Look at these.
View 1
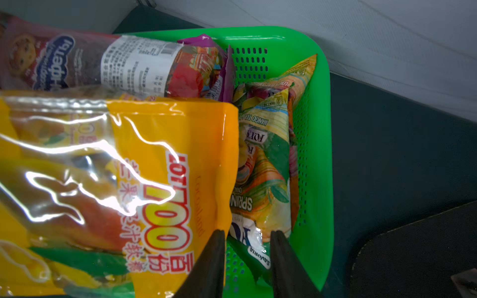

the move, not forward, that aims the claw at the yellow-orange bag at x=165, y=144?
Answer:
Left 0.043 m / up 0.047 m
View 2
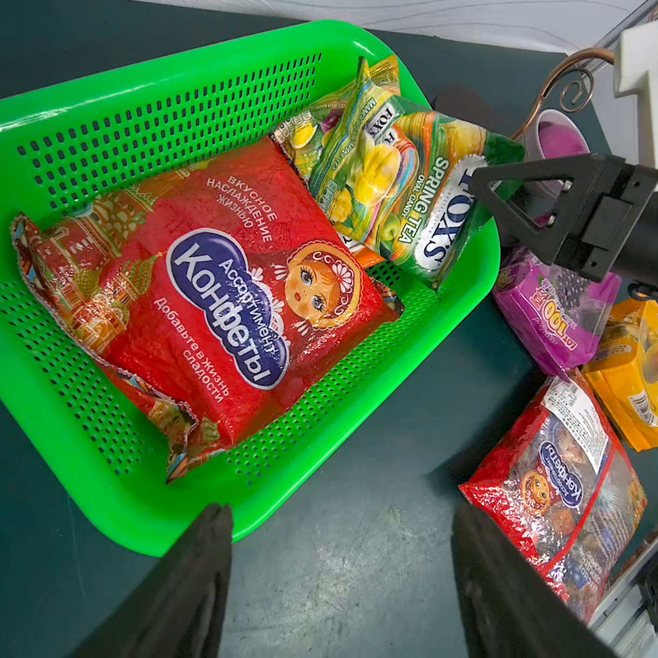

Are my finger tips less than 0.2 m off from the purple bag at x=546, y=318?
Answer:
No
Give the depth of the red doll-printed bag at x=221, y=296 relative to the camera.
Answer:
0.255 m
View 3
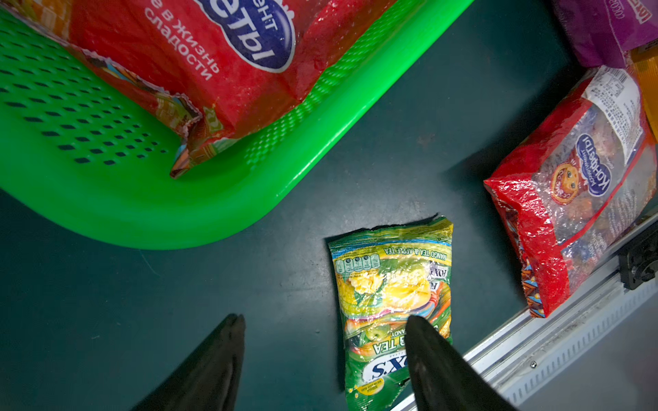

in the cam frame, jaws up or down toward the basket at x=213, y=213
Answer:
Up
